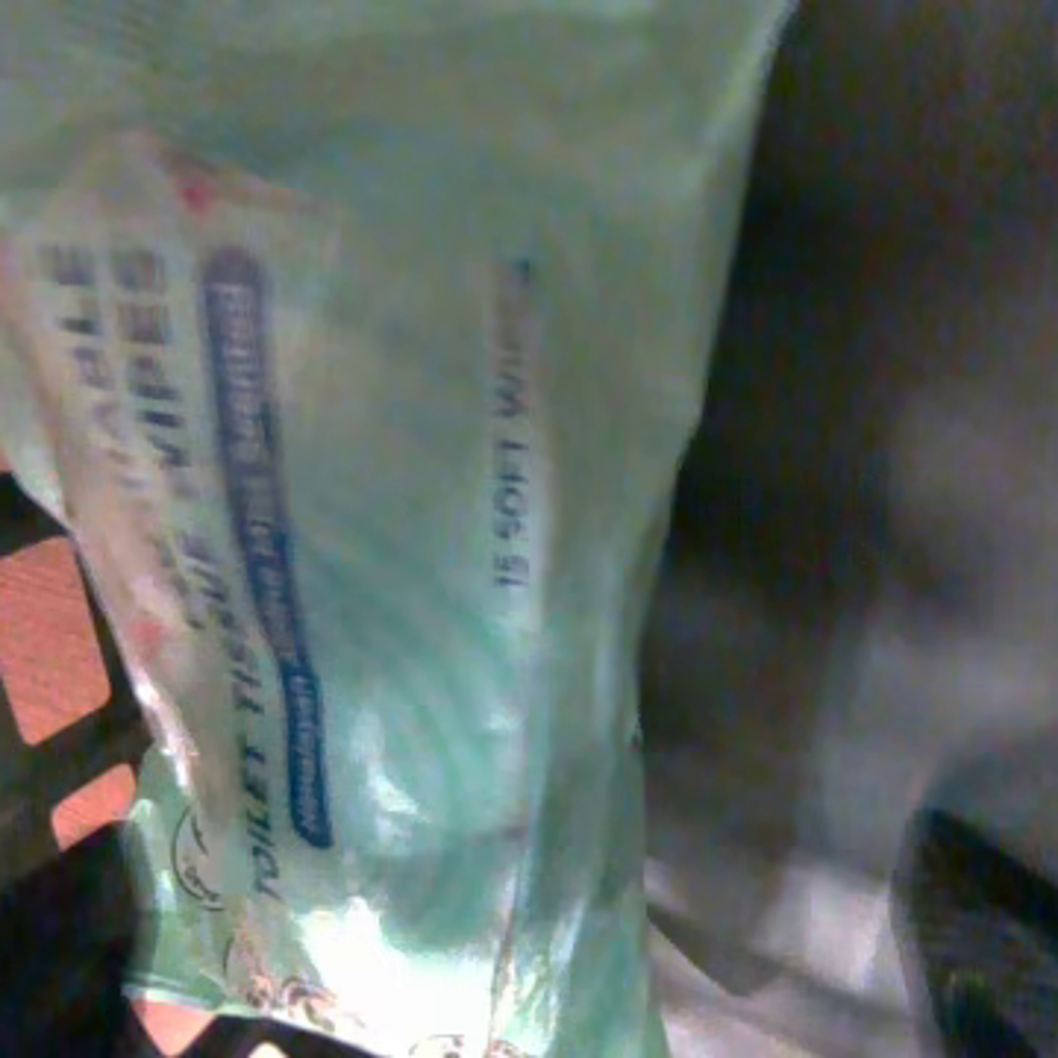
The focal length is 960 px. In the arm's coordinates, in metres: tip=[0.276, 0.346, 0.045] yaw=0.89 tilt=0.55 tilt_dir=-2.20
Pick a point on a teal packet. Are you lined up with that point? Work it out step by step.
Teal packet: pixel (304, 245)
Where the gripper would land: (522, 869)
Gap right in the picture ≈ -0.007 m
Gap up in the picture ≈ 0.063 m
Picture right, in the arm's axes = (cos(yaw), sin(yaw)) = (cos(0.89), sin(0.89)) = (0.629, 0.777)
Picture up, in the arm's axes = (-sin(yaw), cos(yaw)) = (-0.777, 0.629)
Move = gap right * picture right + gap up * picture up = -0.007 * (0.629, 0.777) + 0.063 * (-0.777, 0.629) = (-0.053, 0.034) m
New position = tip + move = (0.276, 0.346) + (-0.053, 0.034) = (0.223, 0.380) m
Length of the move = sqrt((-0.053)^2 + 0.034^2) = 0.063 m
Lined up (within 0.02 m)? 0.063 >= 0.02, so no
